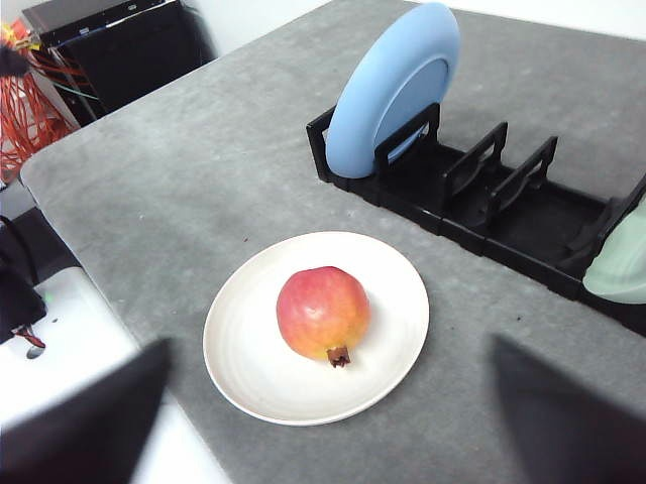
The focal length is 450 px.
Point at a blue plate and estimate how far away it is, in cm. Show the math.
Position in the image: (405, 73)
Edges: (326, 157), (455, 20)
Apparent size = sqrt((455 - 326)^2 + (157 - 20)^2) = 188 px
True size ≈ 18.1 cm
Depth = focal length * true size / apparent size = 450 * 18.1 / 188 = 43.3 cm
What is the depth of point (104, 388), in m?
0.09
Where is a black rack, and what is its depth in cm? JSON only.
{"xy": [541, 227], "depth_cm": 45.2}
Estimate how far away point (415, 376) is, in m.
0.37
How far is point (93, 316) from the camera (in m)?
0.49
